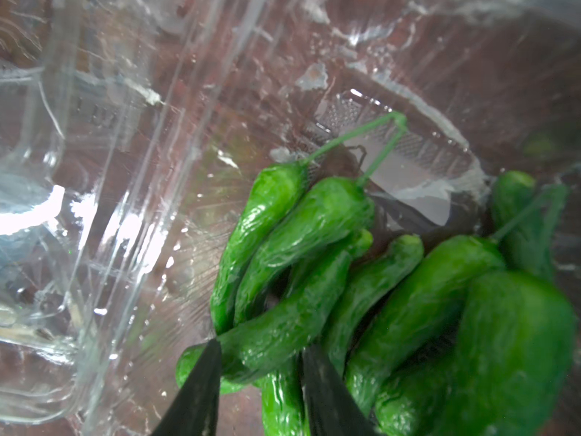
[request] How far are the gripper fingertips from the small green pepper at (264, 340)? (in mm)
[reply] 10 mm.
